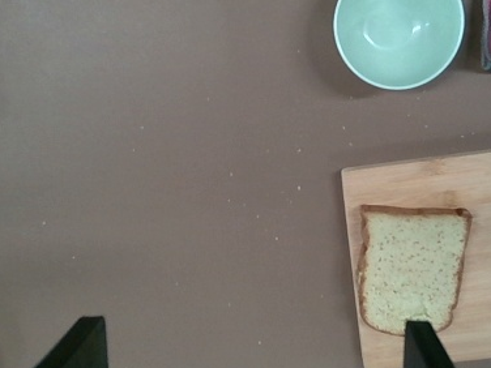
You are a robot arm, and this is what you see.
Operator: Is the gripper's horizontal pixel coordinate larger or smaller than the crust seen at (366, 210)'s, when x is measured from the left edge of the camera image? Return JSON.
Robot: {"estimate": "smaller"}
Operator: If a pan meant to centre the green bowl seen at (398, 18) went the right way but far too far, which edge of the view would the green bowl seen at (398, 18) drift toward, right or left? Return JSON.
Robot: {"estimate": "left"}
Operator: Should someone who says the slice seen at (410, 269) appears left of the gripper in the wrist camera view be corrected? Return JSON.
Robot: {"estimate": "yes"}
